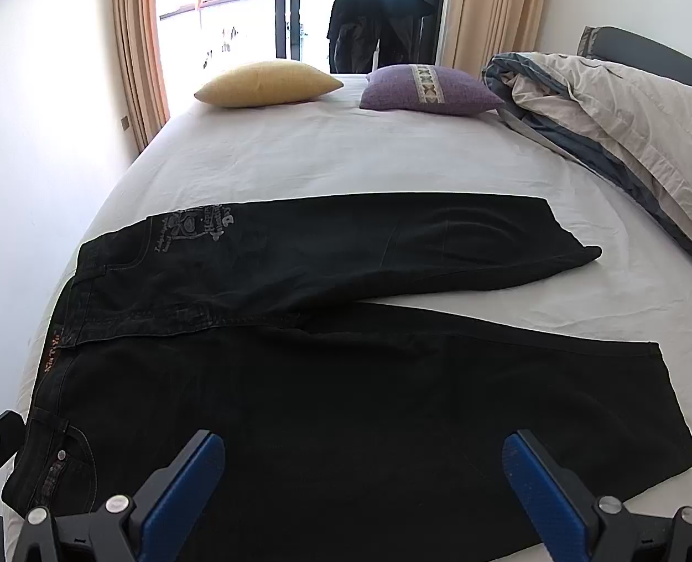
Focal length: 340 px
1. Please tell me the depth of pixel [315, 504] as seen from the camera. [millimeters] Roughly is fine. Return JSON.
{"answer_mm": 197}
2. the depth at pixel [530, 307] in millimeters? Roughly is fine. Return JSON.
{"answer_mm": 349}
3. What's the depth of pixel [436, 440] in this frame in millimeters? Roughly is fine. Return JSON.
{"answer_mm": 235}
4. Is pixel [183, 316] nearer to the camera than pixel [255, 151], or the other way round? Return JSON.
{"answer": "pixel [183, 316]"}
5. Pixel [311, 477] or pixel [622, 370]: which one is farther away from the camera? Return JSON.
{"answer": "pixel [622, 370]"}
